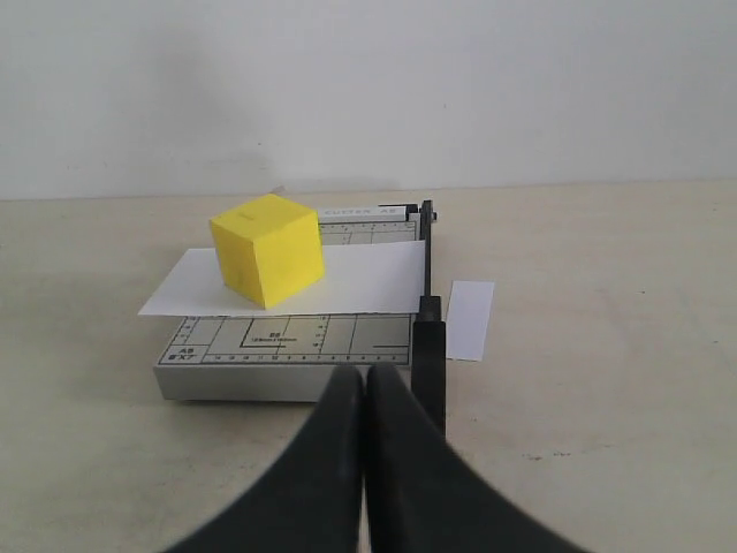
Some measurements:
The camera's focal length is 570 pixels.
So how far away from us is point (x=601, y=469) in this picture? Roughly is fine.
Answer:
I'd say 33 cm.
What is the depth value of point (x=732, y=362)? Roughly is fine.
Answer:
Maybe 39 cm.
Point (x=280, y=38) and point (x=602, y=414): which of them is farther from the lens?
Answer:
Point (x=280, y=38), it's more distant.
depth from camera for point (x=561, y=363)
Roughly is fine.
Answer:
Maybe 41 cm.
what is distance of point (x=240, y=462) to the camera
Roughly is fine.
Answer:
Roughly 36 cm.
